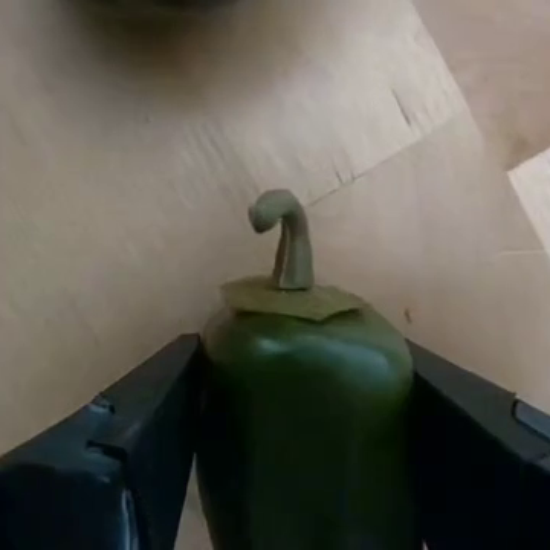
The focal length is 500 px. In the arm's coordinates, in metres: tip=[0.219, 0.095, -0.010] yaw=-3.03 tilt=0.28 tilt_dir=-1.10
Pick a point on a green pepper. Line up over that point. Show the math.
Green pepper: pixel (306, 413)
Where the gripper would land: (296, 361)
Error right in the image ≈ 0.002 m
Error up in the image ≈ 0.000 m
Image right, in the arm's axes = (cos(yaw), sin(yaw)) = (cos(-3.03), sin(-3.03)) = (-0.994, -0.111)
Image up, in the arm's axes = (-sin(yaw), cos(yaw)) = (0.111, -0.994)
Move = error right × image right + error up × image up = 0.002 × (-0.994, -0.111) + 0.000 × (0.111, -0.994) = (-0.002, 0.000) m
New position = tip + move = (0.219, 0.095) + (-0.002, 0.000) = (0.217, 0.095) m
Distance to move = √((-0.002)² + 0.000²) = 0.002 m
Lined up already (within 0.02 m)? 0.002 < 0.02, so yes
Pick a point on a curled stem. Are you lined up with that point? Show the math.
Curled stem: pixel (287, 237)
Where the gripper would land: (296, 361)
Error right in the image ≈ -0.002 m
Error up in the image ≈ 0.027 m
Image right, in the arm's axes = (cos(yaw), sin(yaw)) = (cos(-3.03), sin(-3.03)) = (-0.994, -0.111)
Image up, in the arm's axes = (-sin(yaw), cos(yaw)) = (0.111, -0.994)
Move = error right × image right + error up × image up = -0.002 × (-0.994, -0.111) + 0.027 × (0.111, -0.994) = (0.005, -0.027) m
New position = tip + move = (0.219, 0.095) + (0.005, -0.027) = (0.224, 0.068) m
Distance to move = √(0.005² + (-0.027)²) = 0.027 m
Lined up (within 0.02 m)? 0.027 ≥ 0.02, so no
